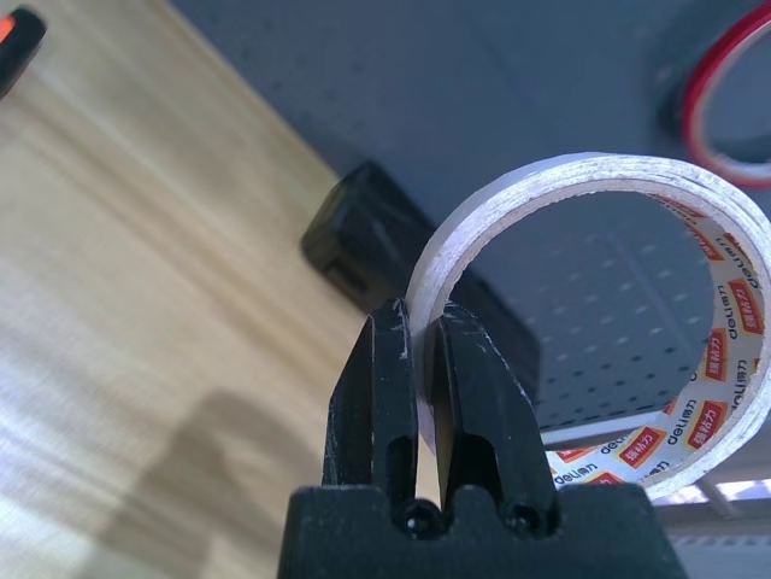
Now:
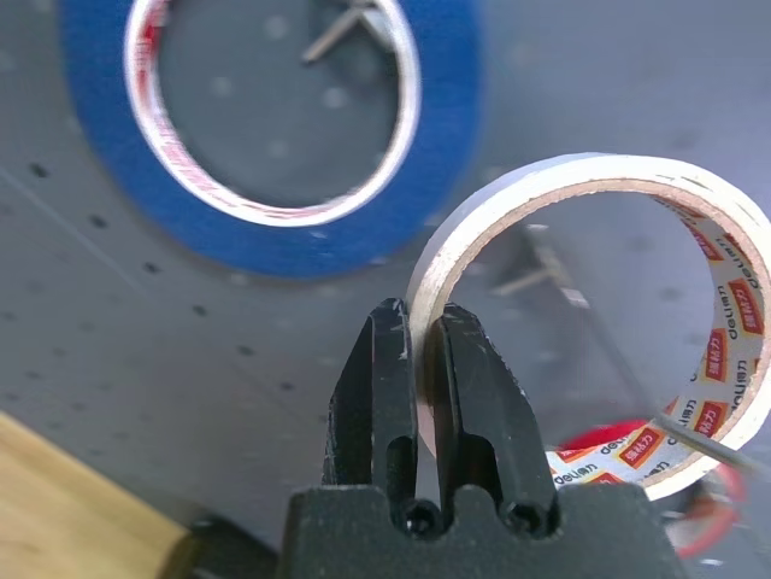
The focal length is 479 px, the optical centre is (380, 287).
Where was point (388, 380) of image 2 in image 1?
on the gripper
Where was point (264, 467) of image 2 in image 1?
[427, 86]
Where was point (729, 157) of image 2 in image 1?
out of view
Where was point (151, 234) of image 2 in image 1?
out of view
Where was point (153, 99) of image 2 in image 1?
out of view
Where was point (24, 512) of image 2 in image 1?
[231, 109]
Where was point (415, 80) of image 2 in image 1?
out of view
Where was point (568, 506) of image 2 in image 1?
on the gripper
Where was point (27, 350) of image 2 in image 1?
out of view
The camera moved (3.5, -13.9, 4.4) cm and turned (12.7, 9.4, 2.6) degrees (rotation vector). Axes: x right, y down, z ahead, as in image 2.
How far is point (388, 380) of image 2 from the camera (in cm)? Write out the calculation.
In image 1: it moves with the camera, so can't triangulate
Estimated depth ≈ 8.9 cm
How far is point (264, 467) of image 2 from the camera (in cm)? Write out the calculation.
In image 1: (427, 86)
Lens distortion: small
With the camera's turn undone = (427, 86) rotated by (-12.7, -9.4, -2.6) degrees = (341, 202)
Disparity in y = 202 − 467 = -265 px
Pixels from centre = 202 − 287 = -85 px
Depth = (focal length × move down − pixels from centre × move ahead) ÷ disparity = (479 × (-13.9) − (-85) × 4.4) ÷ (-265) = (-6658.1 − (-374)) ÷ (-265) = -6284.1 ÷ (-265) = 23.7 cm
